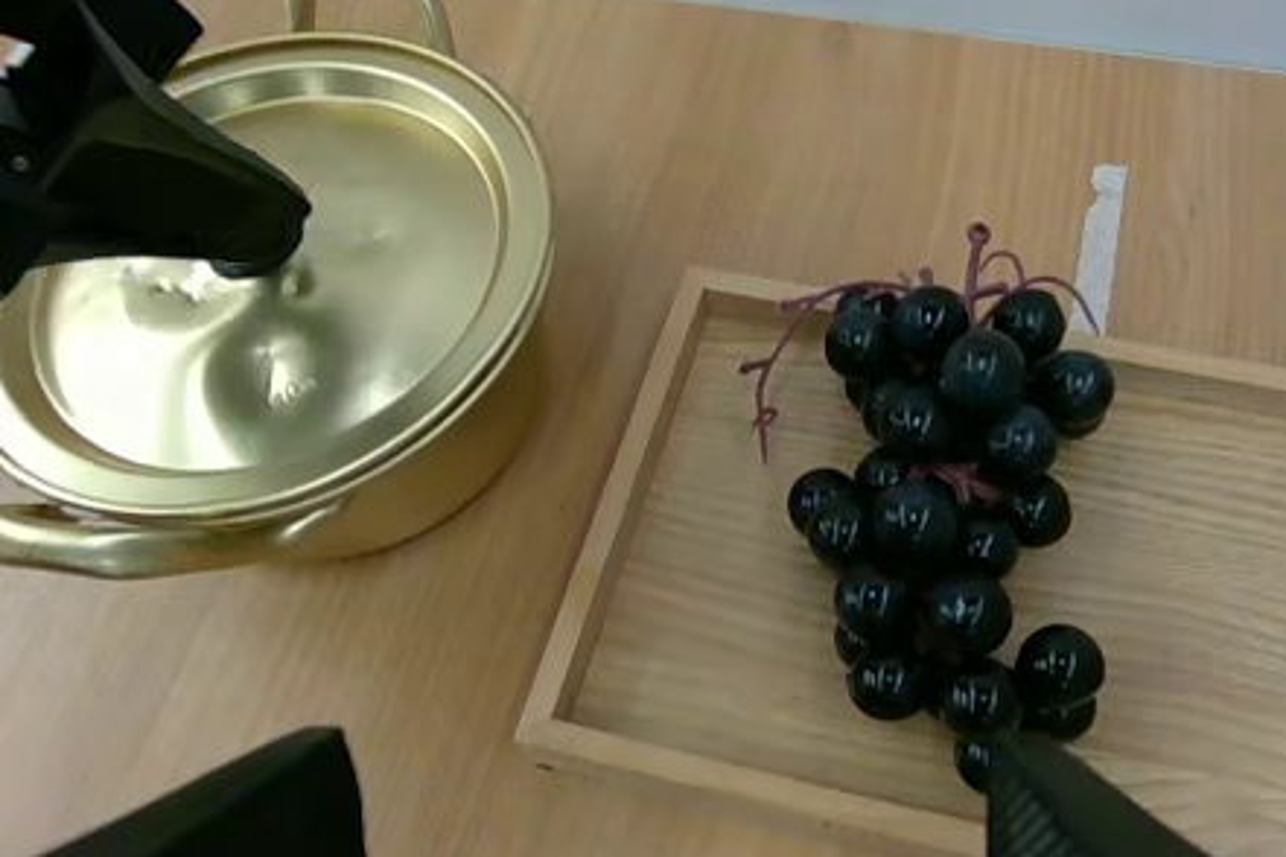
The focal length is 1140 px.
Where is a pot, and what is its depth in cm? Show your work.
Location: (310, 412)
Opposite edges: (13, 563), (517, 112)
Span in pixels = √((517 - 13)² + (563 - 112)²) = 676 px
Real span ≈ 17.7 cm
Distance from the camera = focal length × real span / span in pixels = 1140 × 17.7 / 676 = 29.8 cm
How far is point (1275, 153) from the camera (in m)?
0.400
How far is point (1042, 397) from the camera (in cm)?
30.3
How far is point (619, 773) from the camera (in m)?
0.296
